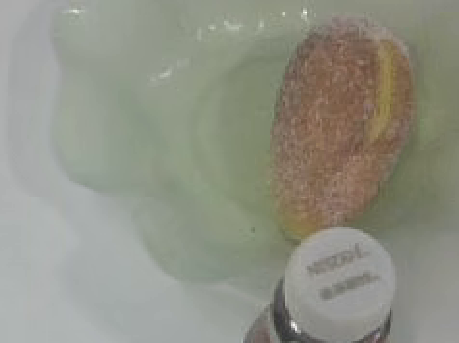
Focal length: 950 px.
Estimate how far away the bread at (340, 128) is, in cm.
41.6
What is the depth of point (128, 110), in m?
0.453
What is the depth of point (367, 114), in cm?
41.2
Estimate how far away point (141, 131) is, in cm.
45.7
